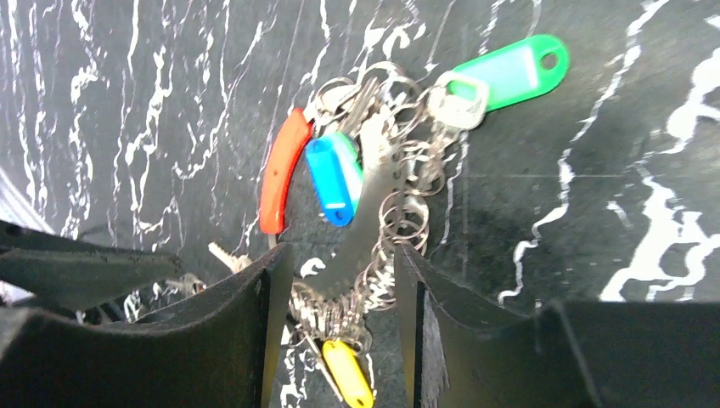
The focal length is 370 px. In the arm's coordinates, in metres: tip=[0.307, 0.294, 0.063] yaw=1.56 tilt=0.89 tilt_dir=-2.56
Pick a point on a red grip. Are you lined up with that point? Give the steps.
Red grip: at (293, 135)
Going straight down, the gripper lands at: (393, 229)
Offset right in the picture ≈ -0.062 m
Offset up in the picture ≈ 0.047 m
Picture right, in the arm's axes = (cos(yaw), sin(yaw)) = (cos(1.56), sin(1.56)) = (0.011, 1.000)
Picture up, in the arm's axes = (-sin(yaw), cos(yaw)) = (-1.000, 0.011)
Move = offset right × picture right + offset up × picture up = -0.062 × (0.011, 1.000) + 0.047 × (-1.000, 0.011) = (-0.048, -0.061) m
Target = tip + move = (0.307, 0.294) + (-0.048, -0.061) = (0.259, 0.233) m
Length of the move = √((-0.048)² + (-0.061)²) = 0.078 m
Lined up (within 0.02 m)? 0.078 ≥ 0.02, so no
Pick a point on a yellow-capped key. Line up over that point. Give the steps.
Yellow-capped key: at (338, 354)
Going straight down, the gripper lands at: (393, 229)
Offset right in the picture ≈ -0.037 m
Offset up in the picture ≈ -0.082 m
Picture right, in the arm's axes = (cos(yaw), sin(yaw)) = (cos(1.56), sin(1.56)) = (0.011, 1.000)
Picture up, in the arm's axes = (-sin(yaw), cos(yaw)) = (-1.000, 0.011)
Move = offset right × picture right + offset up × picture up = -0.037 × (0.011, 1.000) + (-0.082) × (-1.000, 0.011) = (0.082, -0.038) m
Target = tip + move = (0.307, 0.294) + (0.082, -0.038) = (0.389, 0.256) m
Length of the move = √(0.082² + (-0.038)²) = 0.090 m
Lined up before moving (within 0.02 m)? 0.090 ≥ 0.02, so no
